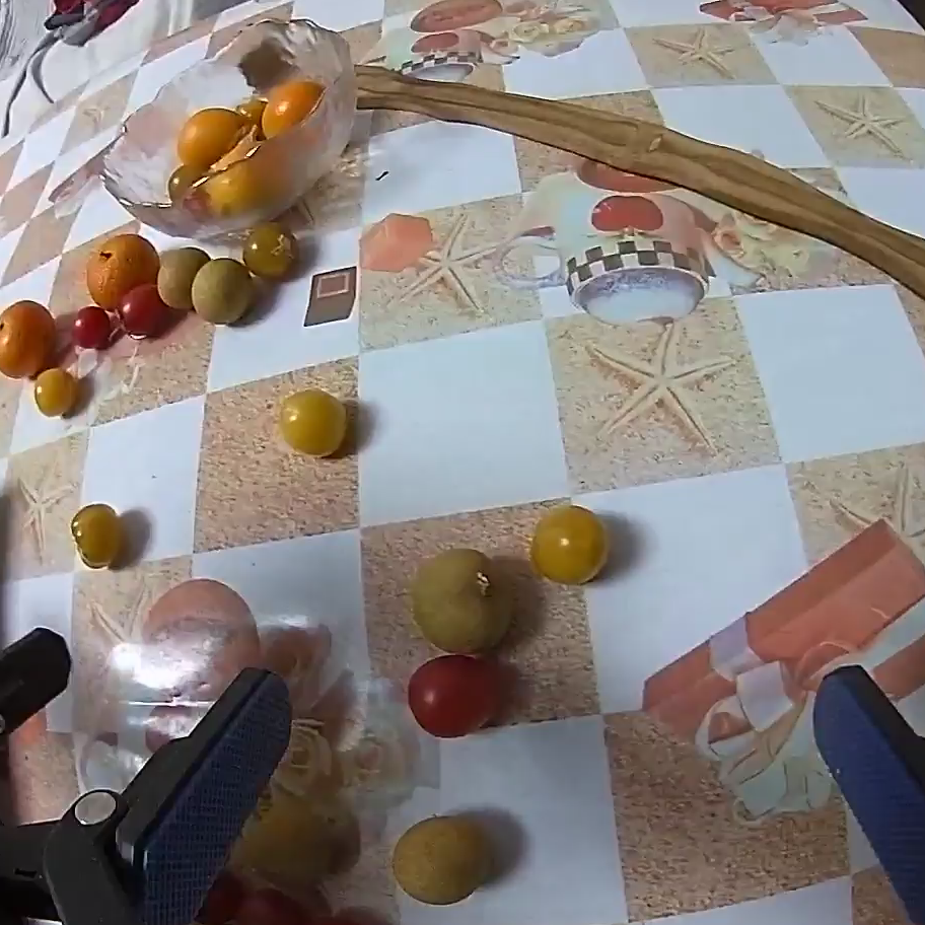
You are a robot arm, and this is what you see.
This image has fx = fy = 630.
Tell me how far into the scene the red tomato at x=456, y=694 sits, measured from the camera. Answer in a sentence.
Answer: The range from the camera to the red tomato at x=456, y=694 is 15.3 centimeters.
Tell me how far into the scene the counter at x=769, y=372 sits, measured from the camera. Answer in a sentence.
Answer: The range from the camera to the counter at x=769, y=372 is 19.1 centimeters.
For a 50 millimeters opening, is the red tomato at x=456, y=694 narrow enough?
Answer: yes
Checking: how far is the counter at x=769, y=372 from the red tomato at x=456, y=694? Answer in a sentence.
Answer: The estimated distance from the red tomato at x=456, y=694 to the counter at x=769, y=372 is 13.6 centimeters.
